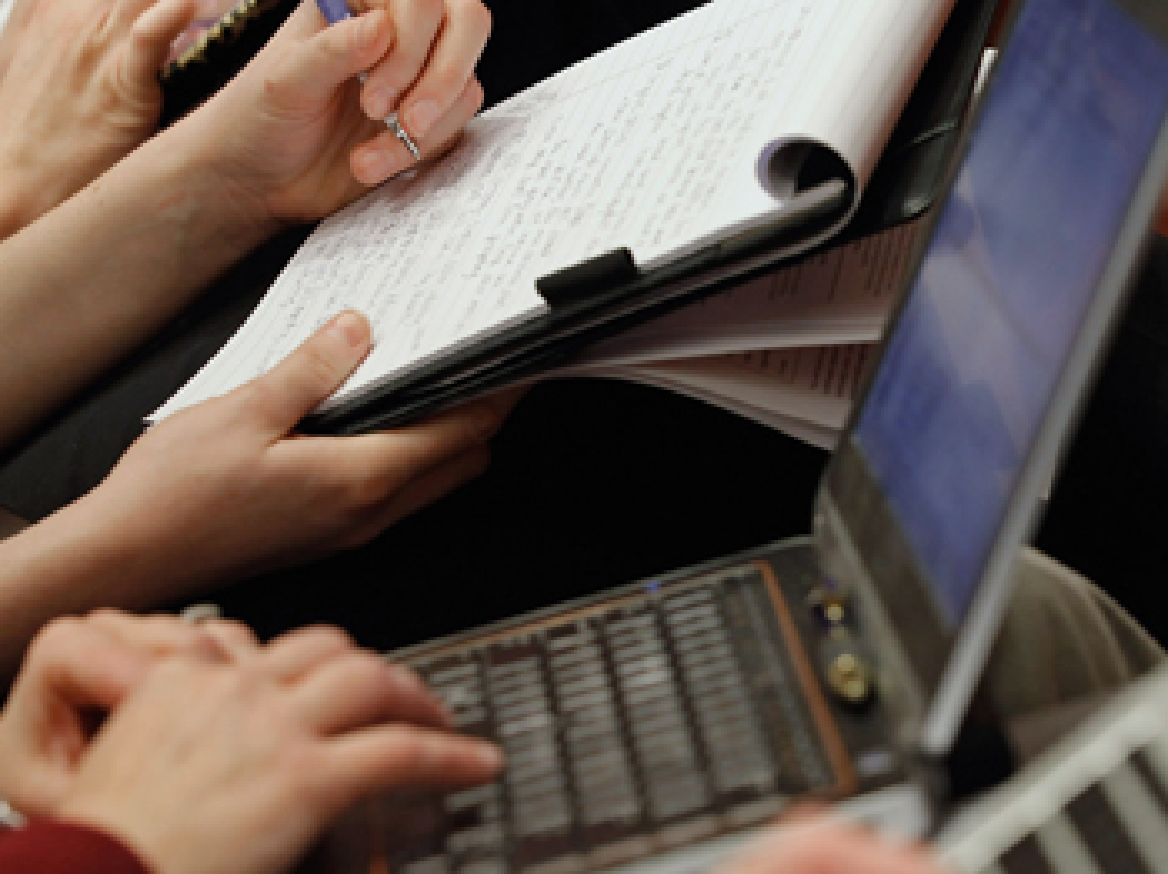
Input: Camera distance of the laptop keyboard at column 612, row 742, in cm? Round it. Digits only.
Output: 55
